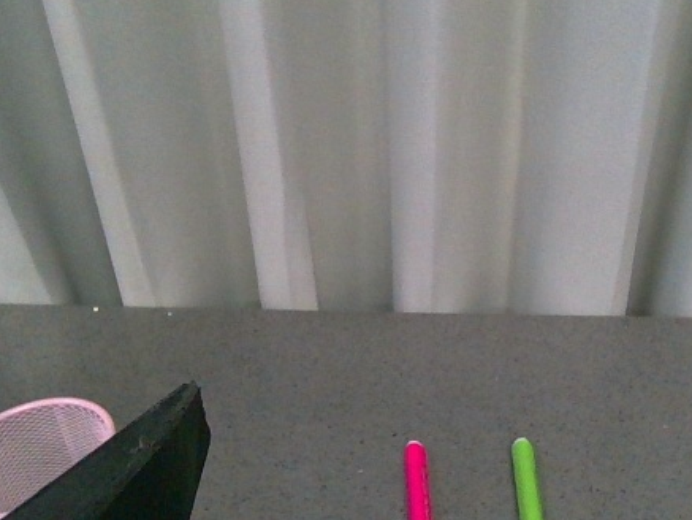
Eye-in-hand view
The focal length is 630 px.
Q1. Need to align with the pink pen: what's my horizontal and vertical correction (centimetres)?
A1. Left by 0.0 cm and down by 28.7 cm.

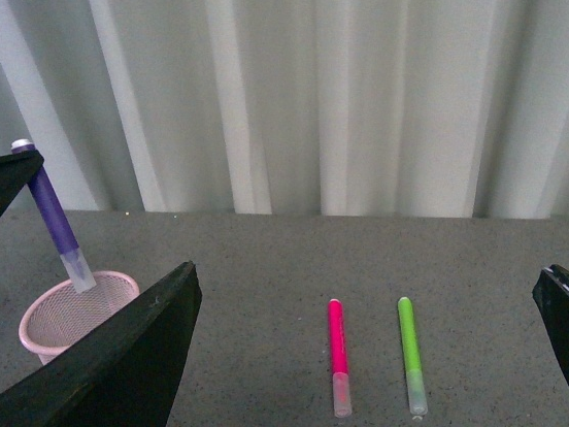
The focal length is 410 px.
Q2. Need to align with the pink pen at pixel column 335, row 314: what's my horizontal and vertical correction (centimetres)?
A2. Left by 0.1 cm and down by 28.6 cm.

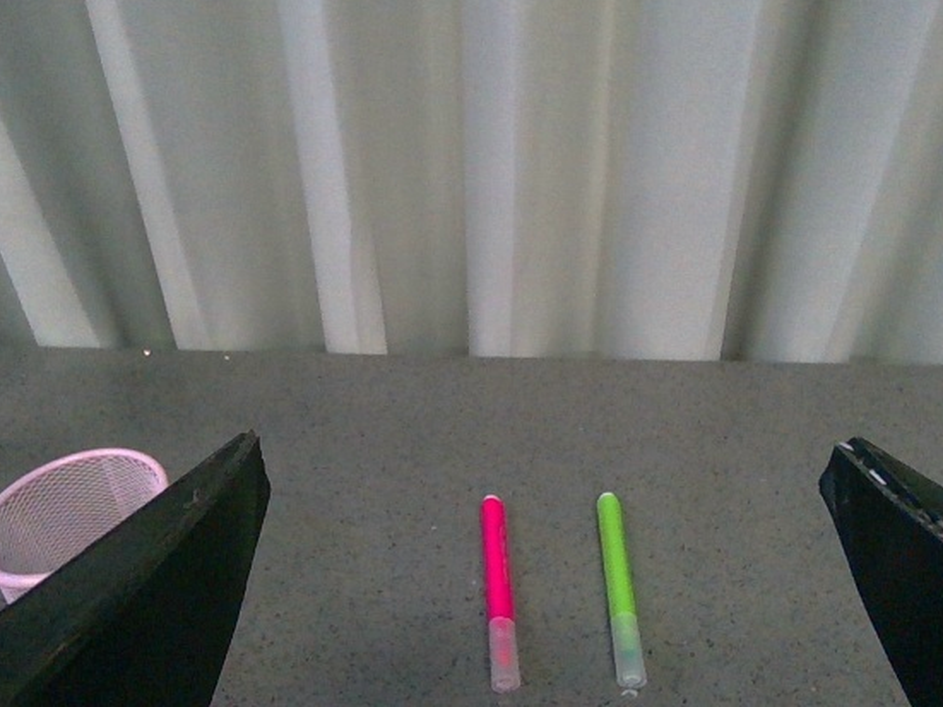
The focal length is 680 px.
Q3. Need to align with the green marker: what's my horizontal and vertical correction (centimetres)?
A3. Right by 7.9 cm and down by 28.5 cm.

